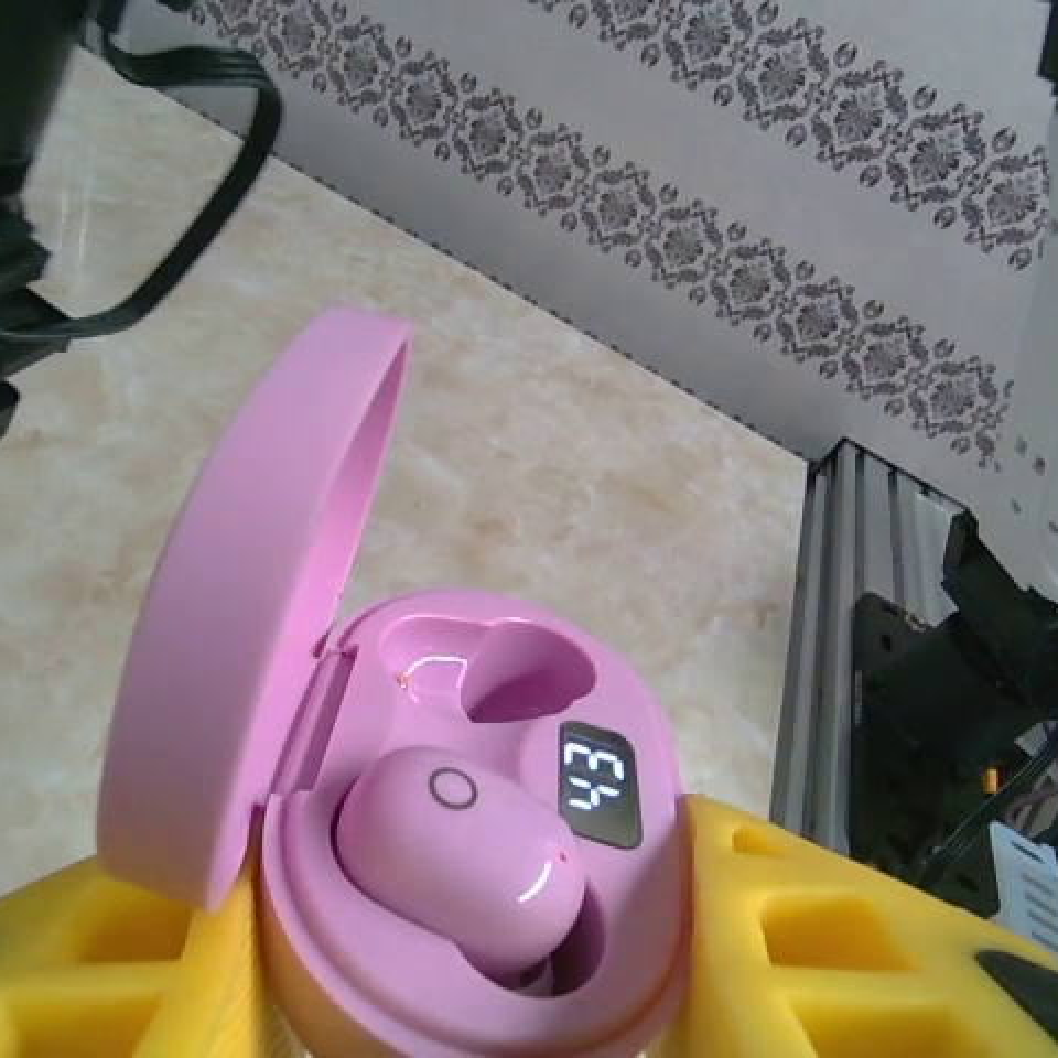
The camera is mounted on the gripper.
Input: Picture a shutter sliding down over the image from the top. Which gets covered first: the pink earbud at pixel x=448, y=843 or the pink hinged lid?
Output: the pink hinged lid
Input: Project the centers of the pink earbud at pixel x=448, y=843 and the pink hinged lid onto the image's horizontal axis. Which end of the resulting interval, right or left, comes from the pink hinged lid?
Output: left
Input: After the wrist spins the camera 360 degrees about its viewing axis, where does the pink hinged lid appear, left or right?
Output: left
